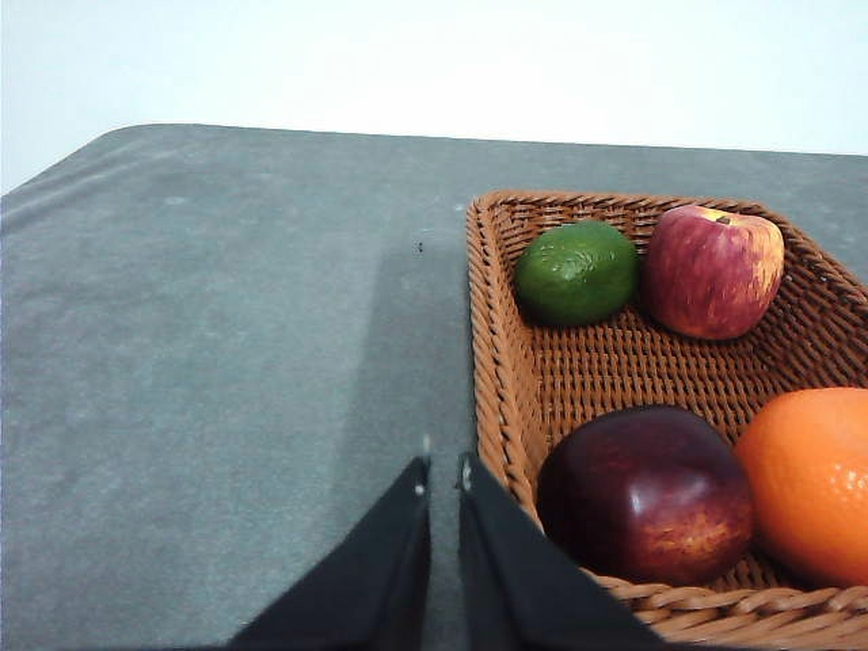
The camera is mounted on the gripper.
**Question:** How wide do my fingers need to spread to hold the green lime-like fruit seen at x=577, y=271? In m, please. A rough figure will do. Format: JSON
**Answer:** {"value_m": 0.07}

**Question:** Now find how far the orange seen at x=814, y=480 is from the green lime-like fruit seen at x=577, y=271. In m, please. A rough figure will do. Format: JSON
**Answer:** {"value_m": 0.16}

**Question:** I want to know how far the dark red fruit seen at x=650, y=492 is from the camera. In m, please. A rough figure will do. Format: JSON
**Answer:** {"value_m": 0.19}

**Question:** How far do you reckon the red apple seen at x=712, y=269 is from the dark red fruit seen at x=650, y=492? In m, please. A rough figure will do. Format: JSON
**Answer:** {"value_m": 0.17}

